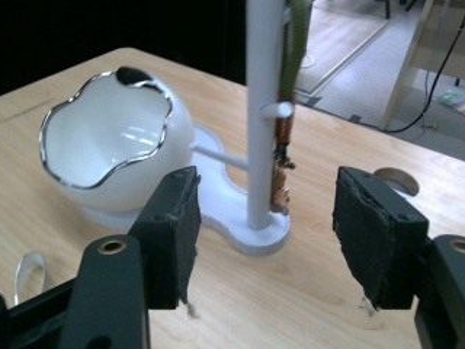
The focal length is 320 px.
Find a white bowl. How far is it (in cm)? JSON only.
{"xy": [116, 133], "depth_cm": 32.8}
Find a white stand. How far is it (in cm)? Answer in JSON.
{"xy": [237, 214], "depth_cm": 29.8}
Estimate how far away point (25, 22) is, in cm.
89.4
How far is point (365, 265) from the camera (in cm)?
8.1
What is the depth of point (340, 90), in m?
1.81
